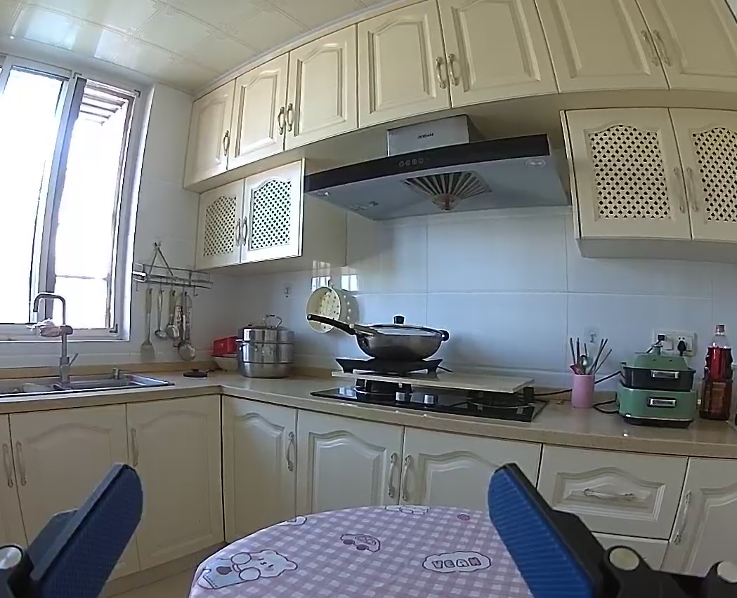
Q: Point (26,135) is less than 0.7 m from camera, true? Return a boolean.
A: False
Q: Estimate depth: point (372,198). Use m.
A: 1.67 m.
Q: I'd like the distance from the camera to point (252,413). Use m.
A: 1.54 m.
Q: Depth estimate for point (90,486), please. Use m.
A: 1.11 m.
